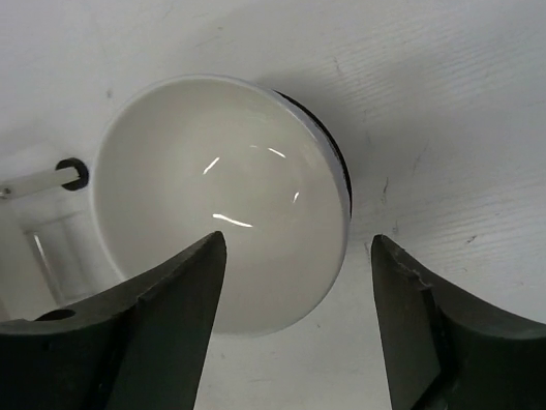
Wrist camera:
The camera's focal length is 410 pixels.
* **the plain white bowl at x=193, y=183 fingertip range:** 9.3 cm
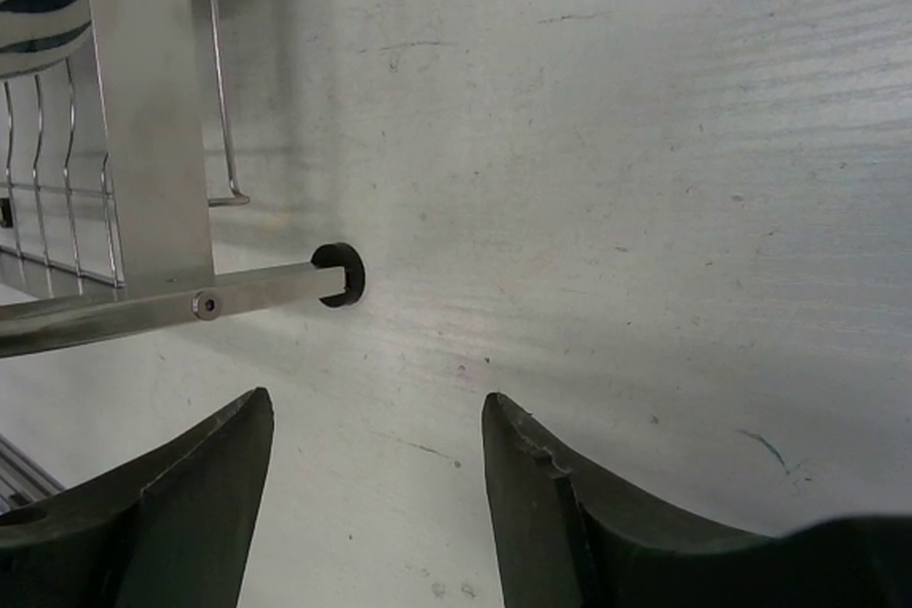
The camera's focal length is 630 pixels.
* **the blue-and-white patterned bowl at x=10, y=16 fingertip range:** 17.9 cm
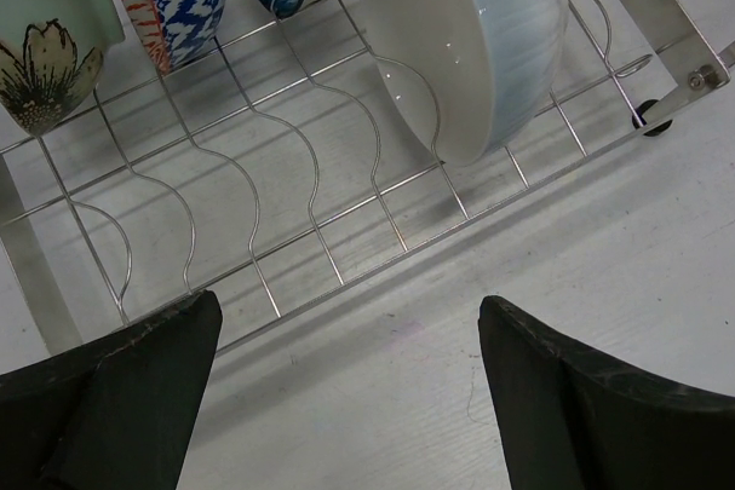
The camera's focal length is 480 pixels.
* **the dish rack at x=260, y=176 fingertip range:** 18.7 cm
